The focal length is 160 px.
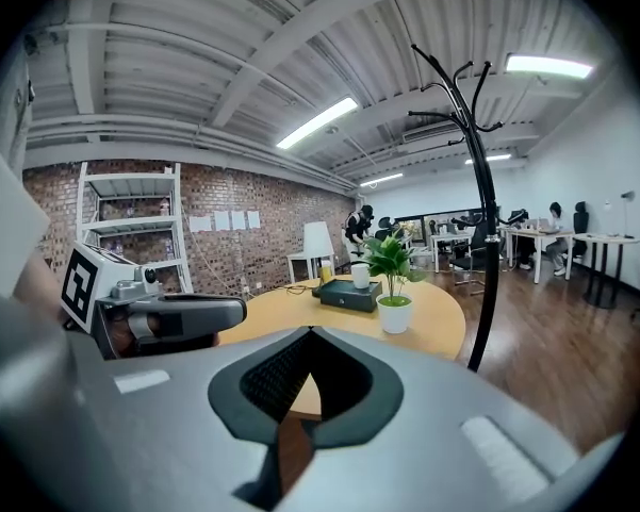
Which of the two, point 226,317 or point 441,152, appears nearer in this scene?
point 226,317

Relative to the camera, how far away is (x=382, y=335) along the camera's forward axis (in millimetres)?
442

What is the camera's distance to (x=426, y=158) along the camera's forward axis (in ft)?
12.745

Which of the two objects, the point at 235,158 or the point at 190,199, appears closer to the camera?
the point at 190,199

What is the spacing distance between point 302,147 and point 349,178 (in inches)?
107.08

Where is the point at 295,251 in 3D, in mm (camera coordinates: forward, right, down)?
(3387, -518, -89)

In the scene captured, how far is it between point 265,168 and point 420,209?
4.680 meters

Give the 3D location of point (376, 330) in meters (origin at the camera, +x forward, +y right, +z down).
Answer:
(0.473, 0.178, 0.235)

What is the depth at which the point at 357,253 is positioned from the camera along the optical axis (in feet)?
8.873

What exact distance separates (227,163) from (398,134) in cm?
337.0

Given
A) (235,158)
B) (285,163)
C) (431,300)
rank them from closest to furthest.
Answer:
(431,300)
(235,158)
(285,163)

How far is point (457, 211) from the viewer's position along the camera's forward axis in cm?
402.3

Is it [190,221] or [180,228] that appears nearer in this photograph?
[180,228]

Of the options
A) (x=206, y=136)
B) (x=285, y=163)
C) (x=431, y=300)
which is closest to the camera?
(x=431, y=300)

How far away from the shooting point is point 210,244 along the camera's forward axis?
2.044 meters

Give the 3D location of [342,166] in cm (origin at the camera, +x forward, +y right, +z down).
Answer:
(373.8, 57.8, -225.0)

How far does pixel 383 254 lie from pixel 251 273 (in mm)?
2543

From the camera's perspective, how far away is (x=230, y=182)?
2.256m

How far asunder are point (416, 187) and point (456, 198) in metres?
1.265

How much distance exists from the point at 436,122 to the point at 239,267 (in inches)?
176.71

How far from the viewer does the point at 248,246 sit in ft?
8.350

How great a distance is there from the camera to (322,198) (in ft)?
13.852

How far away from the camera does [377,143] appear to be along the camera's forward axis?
10.051 feet
